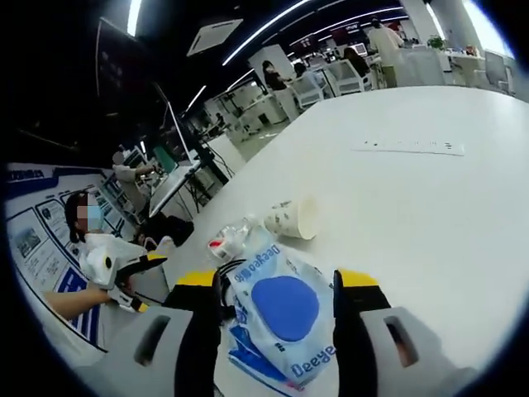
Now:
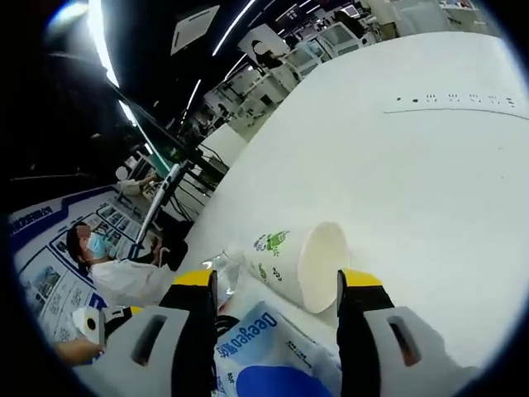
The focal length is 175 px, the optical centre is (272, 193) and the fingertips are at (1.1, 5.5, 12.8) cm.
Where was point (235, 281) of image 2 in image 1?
[249, 237]
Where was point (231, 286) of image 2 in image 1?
[247, 240]
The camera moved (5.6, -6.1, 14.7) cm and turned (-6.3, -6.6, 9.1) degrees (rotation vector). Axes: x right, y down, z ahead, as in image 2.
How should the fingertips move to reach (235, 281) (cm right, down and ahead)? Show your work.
Same point in image 1: (249, 237)
Lens distortion: too large to triangulate
Estimated depth ~ 21.3 cm
Right of the camera ~ -5.2 cm
Down from the camera ~ 12.0 cm
From the fingertips = (right, down, depth) - fingertips = (-5.2, 12.0, 21.3) - (1.1, 5.5, 12.8) = (-6.3, 6.5, 8.5) cm
If I closed now, would that point be between the fingertips? no
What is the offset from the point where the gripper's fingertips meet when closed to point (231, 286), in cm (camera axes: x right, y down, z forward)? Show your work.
Same point in image 1: (247, 240)
Lens distortion: too large to triangulate
Estimated depth ~ 20.1 cm
Right of the camera ~ -5.5 cm
Down from the camera ~ 12.2 cm
From the fingertips = (right, down, depth) - fingertips = (-5.5, 12.2, 20.1) - (1.1, 5.5, 12.8) = (-6.6, 6.7, 7.3) cm
If I closed now, would that point be between the fingertips? no
